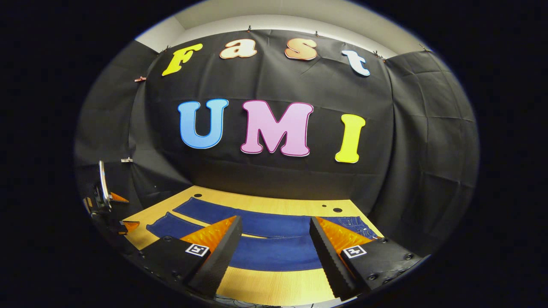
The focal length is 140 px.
whats closer to the camera the surface at (341, 80) or the surface at (162, 159)
a) the surface at (162, 159)
b) the surface at (341, 80)
b
whats closer to the camera the surface at (173, 117) or the surface at (276, 56)
a) the surface at (173, 117)
b) the surface at (276, 56)
b
How far is the surface at (342, 181) from me, looking through this camera?
a) 220 mm
b) 418 mm
c) 116 mm
d) 793 mm
d
What is the depth value of the surface at (336, 139)?
a) 1372 mm
b) 198 mm
c) 719 mm
d) 377 mm
c
Please tell me the depth of the surface at (182, 152) as seen from the camera.
a) 282 mm
b) 464 mm
c) 763 mm
c
Give me the direct distance from the surface at (342, 181) to the surface at (336, 139).
a) 308 mm
b) 164 mm
a
